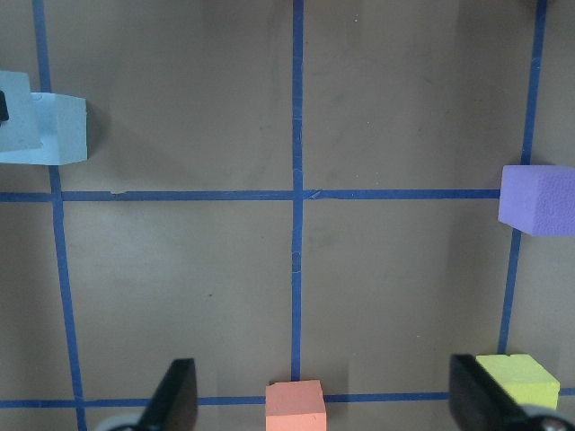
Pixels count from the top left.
fingertip-to-yellow cube at (517, 373) distance ... 37.7 cm.
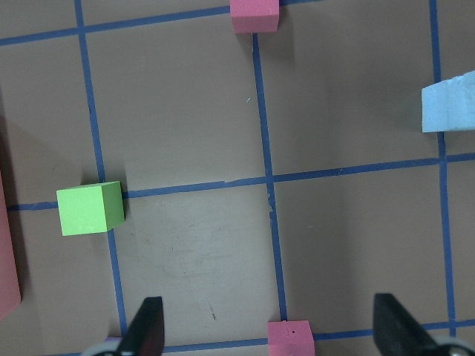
fingertip-to-green cube at (91, 208) distance ... 36.0 cm.
